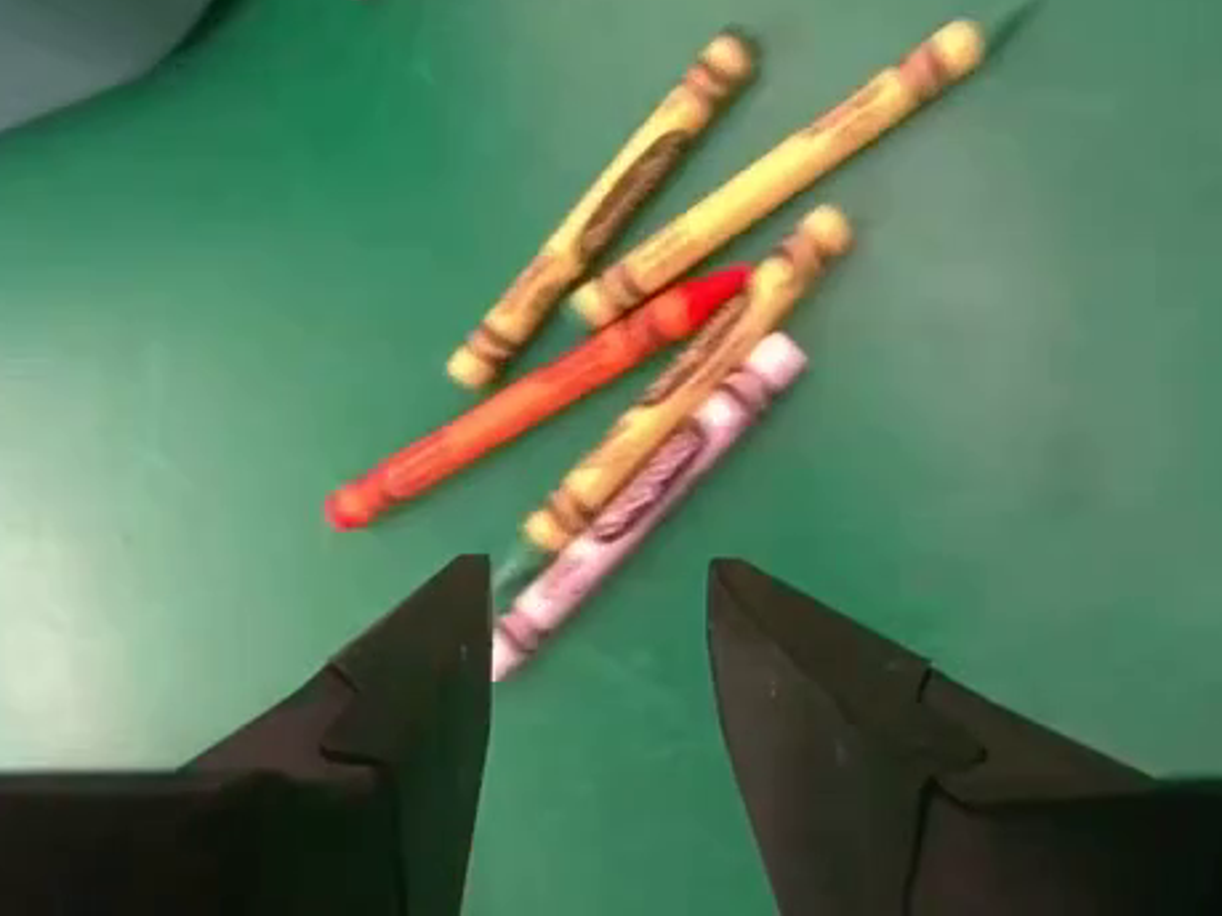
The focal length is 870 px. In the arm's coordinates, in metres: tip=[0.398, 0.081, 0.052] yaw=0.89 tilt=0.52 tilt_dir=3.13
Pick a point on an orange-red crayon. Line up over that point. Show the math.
Orange-red crayon: at (501, 419)
Going straight down, the gripper lands at: (675, 563)
Gap right in the image ≈ -0.031 m
Gap up in the image ≈ 0.027 m
Image right, in the arm's axes = (cos(yaw), sin(yaw)) = (cos(0.89), sin(0.89)) = (0.629, 0.777)
Image up, in the arm's axes = (-sin(yaw), cos(yaw)) = (-0.777, 0.629)
Move = gap right × image right + gap up × image up = -0.031 × (0.629, 0.777) + 0.027 × (-0.777, 0.629) = (-0.040, -0.007) m
Target = tip + move = (0.398, 0.081) + (-0.040, -0.007) = (0.358, 0.074) m
Distance to move = √((-0.040)² + (-0.007)²) = 0.041 m
Lined up to begin with (within 0.02 m)? 0.041 ≥ 0.02, so no
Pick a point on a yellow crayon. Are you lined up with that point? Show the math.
Yellow crayon: at (720, 73)
Going straight down, the gripper lands at: (675, 563)
Gap right in the image ≈ 0.011 m
Gap up in the image ≈ 0.086 m
Image right, in the arm's axes = (cos(yaw), sin(yaw)) = (cos(0.89), sin(0.89)) = (0.629, 0.777)
Image up, in the arm's axes = (-sin(yaw), cos(yaw)) = (-0.777, 0.629)
Move = gap right × image right + gap up × image up = 0.011 × (0.629, 0.777) + 0.086 × (-0.777, 0.629) = (-0.060, 0.063) m
Target = tip + move = (0.398, 0.081) + (-0.060, 0.063) = (0.338, 0.144) m
Distance to move = √((-0.060)² + 0.063²) = 0.087 m
Lined up (within 0.02 m)? 0.087 ≥ 0.02, so no
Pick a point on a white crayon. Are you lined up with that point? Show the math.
White crayon: at (738, 400)
Going straight down, the gripper lands at: (675, 563)
Gap right in the image ≈ 0.012 m
Gap up in the image ≈ 0.029 m
Image right, in the arm's axes = (cos(yaw), sin(yaw)) = (cos(0.89), sin(0.89)) = (0.629, 0.777)
Image up, in the arm's axes = (-sin(yaw), cos(yaw)) = (-0.777, 0.629)
Move = gap right × image right + gap up × image up = 0.012 × (0.629, 0.777) + 0.029 × (-0.777, 0.629) = (-0.015, 0.028) m
Target = tip + move = (0.398, 0.081) + (-0.015, 0.028) = (0.383, 0.109) m
Distance to move = √((-0.015)² + 0.028²) = 0.032 m
Lined up (within 0.02 m)? 0.032 ≥ 0.02, so no
